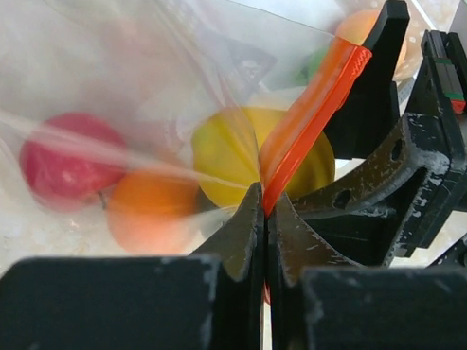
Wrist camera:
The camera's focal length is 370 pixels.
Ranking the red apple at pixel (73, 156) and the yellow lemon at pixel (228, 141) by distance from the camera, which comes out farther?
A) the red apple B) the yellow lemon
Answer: A) the red apple
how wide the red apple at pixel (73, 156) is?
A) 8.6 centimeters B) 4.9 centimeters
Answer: A) 8.6 centimeters
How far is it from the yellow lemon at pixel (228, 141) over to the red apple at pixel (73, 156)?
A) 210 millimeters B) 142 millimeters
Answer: A) 210 millimeters
